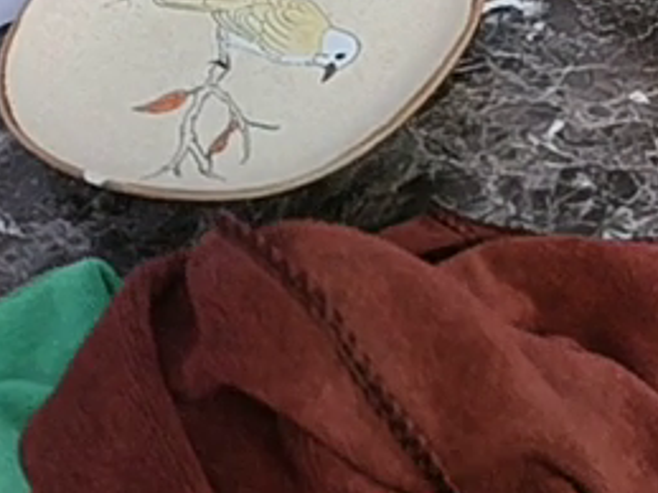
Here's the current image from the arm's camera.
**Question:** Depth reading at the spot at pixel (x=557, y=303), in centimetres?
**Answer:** 24.4 cm

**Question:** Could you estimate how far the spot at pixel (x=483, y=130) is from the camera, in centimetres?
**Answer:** 31.5 cm

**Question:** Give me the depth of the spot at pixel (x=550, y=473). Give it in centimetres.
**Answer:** 18.4 cm

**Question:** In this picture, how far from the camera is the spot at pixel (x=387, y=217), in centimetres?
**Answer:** 29.9 cm

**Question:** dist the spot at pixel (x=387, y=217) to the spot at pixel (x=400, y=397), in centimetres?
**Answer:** 13.7 cm

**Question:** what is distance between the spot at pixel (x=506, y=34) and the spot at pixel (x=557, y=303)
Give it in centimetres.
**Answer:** 14.2 cm

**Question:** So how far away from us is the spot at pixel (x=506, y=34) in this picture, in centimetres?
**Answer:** 34.2 cm

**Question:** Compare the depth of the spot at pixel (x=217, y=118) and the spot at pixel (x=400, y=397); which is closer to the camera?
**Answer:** The spot at pixel (x=400, y=397)

